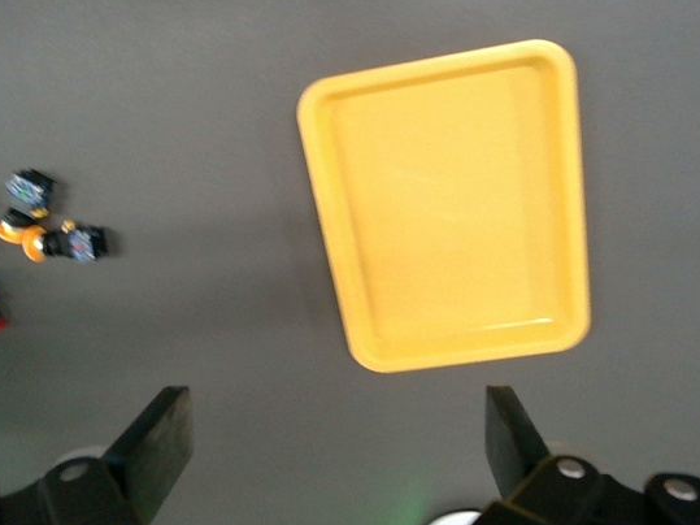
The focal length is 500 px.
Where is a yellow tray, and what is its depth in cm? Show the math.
Location: (443, 160)
Endpoints: (429, 58), (484, 359)
Span in pixels = √((484 - 429)² + (359 - 58)²) = 306 px
True span ≈ 33.1 cm
Depth = focal length · true span / span in pixels = 500 · 33.1 / 306 = 54.1 cm
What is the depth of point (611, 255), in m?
0.549
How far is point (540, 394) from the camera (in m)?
0.611
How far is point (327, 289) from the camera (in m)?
0.587
